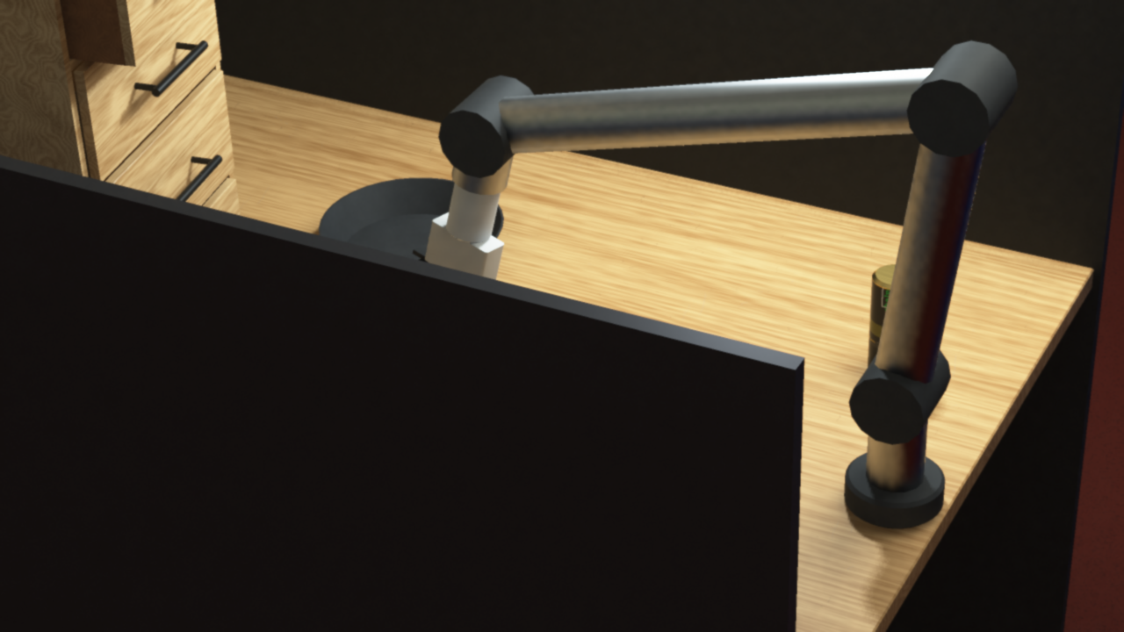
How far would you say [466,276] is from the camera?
2.040m

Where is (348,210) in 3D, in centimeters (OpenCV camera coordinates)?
(-28.3, -14.0, 306.0)

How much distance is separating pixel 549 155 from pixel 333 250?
1.175 metres

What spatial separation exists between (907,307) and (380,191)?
94.4 centimetres

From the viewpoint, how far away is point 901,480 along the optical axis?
2495 millimetres

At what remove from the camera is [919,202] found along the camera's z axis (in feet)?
7.565

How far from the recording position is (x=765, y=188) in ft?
10.217

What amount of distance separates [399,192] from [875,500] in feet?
2.935

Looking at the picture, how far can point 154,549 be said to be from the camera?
2418mm

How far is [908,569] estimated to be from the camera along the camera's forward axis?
2.449 metres

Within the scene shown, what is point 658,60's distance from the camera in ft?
10.141

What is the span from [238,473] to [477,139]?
0.480 m

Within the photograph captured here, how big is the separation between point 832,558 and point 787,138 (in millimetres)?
457

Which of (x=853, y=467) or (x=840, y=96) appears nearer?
(x=840, y=96)

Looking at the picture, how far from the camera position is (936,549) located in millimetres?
3290

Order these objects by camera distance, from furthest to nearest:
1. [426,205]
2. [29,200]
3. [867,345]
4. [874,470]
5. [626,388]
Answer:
[426,205] → [867,345] → [874,470] → [29,200] → [626,388]

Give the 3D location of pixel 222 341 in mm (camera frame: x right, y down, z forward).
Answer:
(-324, 24, 2208)

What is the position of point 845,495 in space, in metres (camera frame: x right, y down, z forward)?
(0.311, 0.197, 2.540)

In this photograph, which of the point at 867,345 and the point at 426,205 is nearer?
the point at 867,345

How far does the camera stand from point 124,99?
258.3cm

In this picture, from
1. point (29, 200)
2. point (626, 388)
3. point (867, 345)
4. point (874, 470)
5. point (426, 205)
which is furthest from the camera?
point (426, 205)

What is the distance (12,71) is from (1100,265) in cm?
136.2

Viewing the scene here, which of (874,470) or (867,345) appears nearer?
(874,470)
